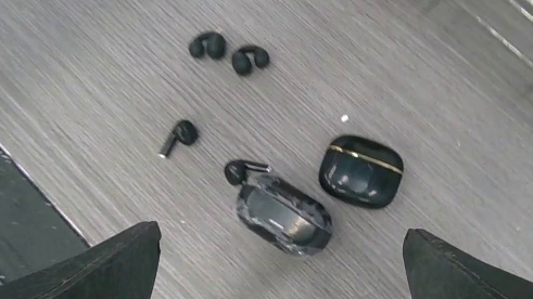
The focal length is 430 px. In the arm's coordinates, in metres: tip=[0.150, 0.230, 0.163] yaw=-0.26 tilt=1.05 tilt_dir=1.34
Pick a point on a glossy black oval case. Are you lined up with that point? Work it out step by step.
Glossy black oval case: at (362, 170)
Where the gripper would land if it went straight down: (292, 250)
Gap right in the image ~ 0.044 m
Gap up in the image ~ 0.051 m
Image right, in the arm's axes = (cos(yaw), sin(yaw)) = (cos(-0.26), sin(-0.26)) = (0.966, -0.257)
Image up, in the arm's axes = (-sin(yaw), cos(yaw)) = (0.257, 0.966)
Move = gap right * image right + gap up * image up = 0.044 * (0.966, -0.257) + 0.051 * (0.257, 0.966) = (0.056, 0.038) m
Target = tip + move = (0.150, 0.230) + (0.056, 0.038) = (0.206, 0.268) m
Distance to move = sqrt(0.056**2 + 0.038**2) = 0.068 m
Lined up (within 0.02 m)? 0.068 >= 0.02, so no
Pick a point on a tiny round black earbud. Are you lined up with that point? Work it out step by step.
Tiny round black earbud: at (185, 132)
Where the gripper would land if it went straight down: (292, 250)
Gap right in the image ~ -0.074 m
Gap up in the image ~ 0.081 m
Image right, in the arm's axes = (cos(yaw), sin(yaw)) = (cos(-0.26), sin(-0.26)) = (0.966, -0.257)
Image up, in the arm's axes = (-sin(yaw), cos(yaw)) = (0.257, 0.966)
Move = gap right * image right + gap up * image up = -0.074 * (0.966, -0.257) + 0.081 * (0.257, 0.966) = (-0.051, 0.097) m
Target = tip + move = (0.150, 0.230) + (-0.051, 0.097) = (0.099, 0.327) m
Distance to move = sqrt((-0.051)**2 + 0.097**2) = 0.110 m
Lined up (within 0.02 m)? 0.110 >= 0.02, so no
